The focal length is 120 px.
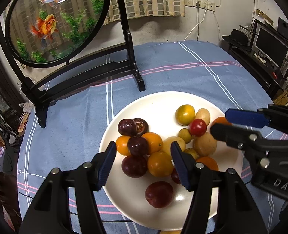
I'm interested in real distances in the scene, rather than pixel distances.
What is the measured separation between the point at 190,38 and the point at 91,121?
1048mm

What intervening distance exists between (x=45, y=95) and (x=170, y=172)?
1.335 feet

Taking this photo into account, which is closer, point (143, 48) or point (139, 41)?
point (143, 48)

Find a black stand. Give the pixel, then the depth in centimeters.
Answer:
(86, 74), 27.9 centimeters

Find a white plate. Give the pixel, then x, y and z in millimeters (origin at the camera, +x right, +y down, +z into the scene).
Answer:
[158,101], at (30, -32, 234)

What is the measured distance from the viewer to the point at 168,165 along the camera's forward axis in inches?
5.88

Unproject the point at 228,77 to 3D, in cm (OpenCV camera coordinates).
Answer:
(26.1, -11.9, 27.0)

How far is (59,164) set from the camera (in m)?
0.191

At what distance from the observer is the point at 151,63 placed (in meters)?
0.342

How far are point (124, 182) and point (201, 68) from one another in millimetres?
357

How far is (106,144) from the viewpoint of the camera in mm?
188

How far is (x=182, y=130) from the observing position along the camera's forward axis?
0.193m

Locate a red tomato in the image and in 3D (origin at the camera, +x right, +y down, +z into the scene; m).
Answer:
(198,127), at (0.085, 0.016, 0.167)

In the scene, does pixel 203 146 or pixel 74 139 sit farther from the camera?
pixel 74 139

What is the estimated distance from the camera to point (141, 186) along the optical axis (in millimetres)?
165

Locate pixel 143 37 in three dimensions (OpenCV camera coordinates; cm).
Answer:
(-0.2, -64.4, 78.4)

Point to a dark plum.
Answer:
(137, 145)

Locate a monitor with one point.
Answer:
(270, 46)

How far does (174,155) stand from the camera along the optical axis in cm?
10.3

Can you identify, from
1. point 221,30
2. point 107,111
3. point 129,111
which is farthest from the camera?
point 221,30

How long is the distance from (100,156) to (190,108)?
170 millimetres

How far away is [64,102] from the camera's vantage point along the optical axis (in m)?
0.296
